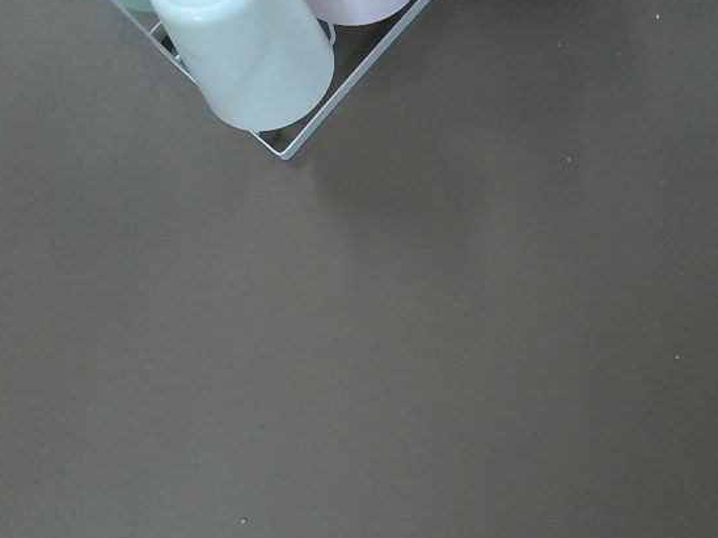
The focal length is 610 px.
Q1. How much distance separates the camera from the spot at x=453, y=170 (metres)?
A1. approx. 0.402 metres

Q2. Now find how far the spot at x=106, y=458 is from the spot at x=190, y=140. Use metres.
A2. approx. 0.227 metres

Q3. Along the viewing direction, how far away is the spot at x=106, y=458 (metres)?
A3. approx. 0.422 metres

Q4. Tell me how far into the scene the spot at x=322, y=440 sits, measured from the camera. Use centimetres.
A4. approx. 40.2 centimetres

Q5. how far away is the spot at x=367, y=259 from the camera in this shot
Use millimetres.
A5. approx. 406 millimetres

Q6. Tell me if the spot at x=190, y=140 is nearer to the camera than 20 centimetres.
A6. no

